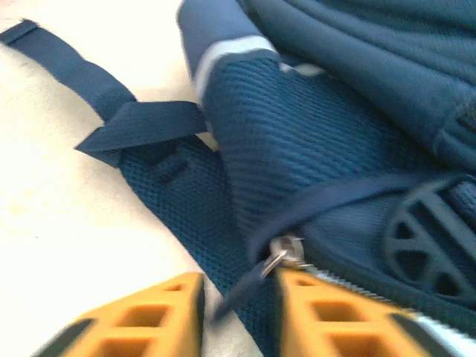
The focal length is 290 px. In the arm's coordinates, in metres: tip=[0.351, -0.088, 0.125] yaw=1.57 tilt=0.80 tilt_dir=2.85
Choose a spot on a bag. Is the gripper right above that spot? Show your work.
Bag: pixel (385, 184)
Spot straight below the gripper: (237, 282)
Offset right in the image ≈ 0.040 m
Offset up in the image ≈ 0.030 m
Image right, in the arm's axes = (cos(yaw), sin(yaw)) = (cos(1.57), sin(1.57)) = (0.001, 1.000)
Image up, in the arm's axes = (-sin(yaw), cos(yaw)) = (-1.000, 0.001)
Move = offset right × image right + offset up × image up = 0.040 × (0.001, 1.000) + 0.030 × (-1.000, 0.001) = (-0.030, 0.040) m
Target = tip + move = (0.351, -0.088) + (-0.030, 0.040) = (0.321, -0.048) m
Distance to move = √((-0.030)² + 0.040²) = 0.050 m
Lined up (within 0.02 m)? 0.050 ≥ 0.02, so no
